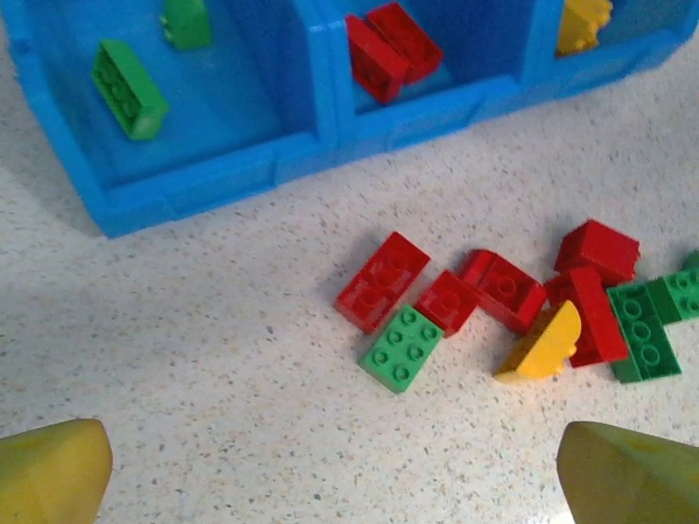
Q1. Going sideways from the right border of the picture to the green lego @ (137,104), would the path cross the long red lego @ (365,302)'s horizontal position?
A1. yes

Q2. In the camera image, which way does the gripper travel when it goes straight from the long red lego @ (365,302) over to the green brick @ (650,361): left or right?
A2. right

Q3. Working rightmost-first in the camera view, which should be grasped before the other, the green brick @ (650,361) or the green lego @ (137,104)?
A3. the green brick

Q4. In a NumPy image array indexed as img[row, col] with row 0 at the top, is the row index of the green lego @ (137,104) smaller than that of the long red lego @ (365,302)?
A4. yes

